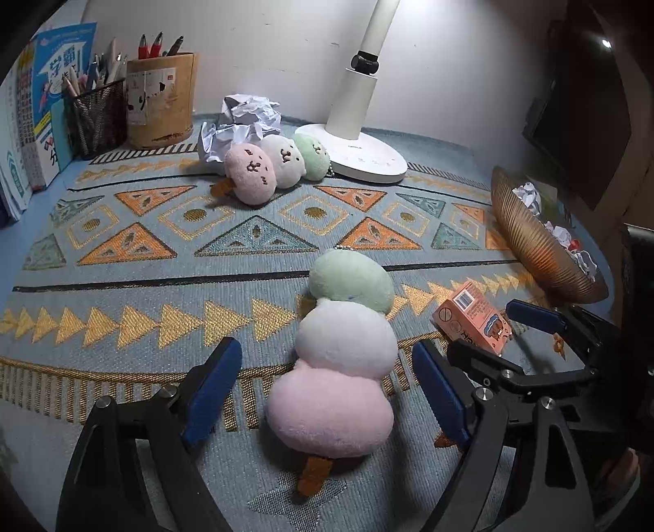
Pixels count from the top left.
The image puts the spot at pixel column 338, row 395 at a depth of 8.5 cm.
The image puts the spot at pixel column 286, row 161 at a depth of 19.9 cm.
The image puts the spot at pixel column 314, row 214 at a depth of 20.7 cm.
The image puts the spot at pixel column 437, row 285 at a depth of 18.8 cm.
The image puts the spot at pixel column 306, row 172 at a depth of 22.6 cm.
